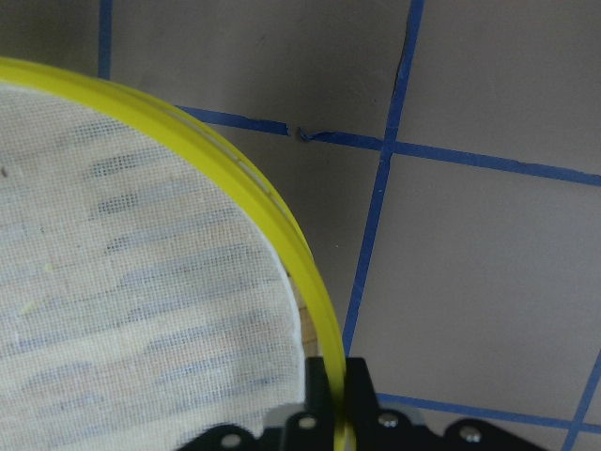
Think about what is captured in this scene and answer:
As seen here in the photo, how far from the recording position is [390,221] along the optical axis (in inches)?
14.85

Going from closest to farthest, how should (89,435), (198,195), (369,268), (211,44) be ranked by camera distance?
(198,195)
(89,435)
(211,44)
(369,268)

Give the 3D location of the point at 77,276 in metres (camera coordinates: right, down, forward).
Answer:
(-0.086, 0.020, 0.162)

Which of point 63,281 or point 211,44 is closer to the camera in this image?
point 63,281

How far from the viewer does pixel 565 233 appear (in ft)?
1.230

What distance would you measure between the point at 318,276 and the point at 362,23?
0.873 feet

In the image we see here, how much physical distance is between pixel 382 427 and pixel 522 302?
1.100 feet

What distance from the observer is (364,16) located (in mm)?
335

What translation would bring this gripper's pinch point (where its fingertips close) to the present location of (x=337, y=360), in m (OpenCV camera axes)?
(-0.001, -0.016, -0.019)

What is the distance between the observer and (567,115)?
1.144ft

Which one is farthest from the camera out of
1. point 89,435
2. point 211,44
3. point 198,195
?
point 211,44

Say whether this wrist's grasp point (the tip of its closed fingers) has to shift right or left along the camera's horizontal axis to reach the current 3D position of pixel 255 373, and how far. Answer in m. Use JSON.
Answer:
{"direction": "left", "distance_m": 0.031}

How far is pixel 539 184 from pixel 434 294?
129 mm

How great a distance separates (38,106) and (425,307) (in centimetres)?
34.3

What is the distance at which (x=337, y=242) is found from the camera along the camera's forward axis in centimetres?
38.4

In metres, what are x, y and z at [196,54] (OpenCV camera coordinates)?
(-0.087, -0.134, 0.346)

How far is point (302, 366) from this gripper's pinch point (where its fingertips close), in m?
0.016

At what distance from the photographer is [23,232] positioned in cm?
15.7

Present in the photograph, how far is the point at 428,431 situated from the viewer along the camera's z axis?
0.114 m

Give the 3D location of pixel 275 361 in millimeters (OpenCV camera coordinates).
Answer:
(-12, 55, 171)

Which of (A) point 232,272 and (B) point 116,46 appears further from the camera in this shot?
(B) point 116,46

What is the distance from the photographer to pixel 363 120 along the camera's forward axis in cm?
35.6

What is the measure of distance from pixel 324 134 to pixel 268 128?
47 mm

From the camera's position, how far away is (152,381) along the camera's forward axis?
0.174m

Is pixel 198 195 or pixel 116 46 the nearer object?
pixel 198 195

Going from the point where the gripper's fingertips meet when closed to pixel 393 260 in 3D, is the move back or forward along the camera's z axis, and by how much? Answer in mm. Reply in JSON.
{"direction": "forward", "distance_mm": 227}

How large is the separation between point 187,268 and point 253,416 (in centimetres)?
6.7
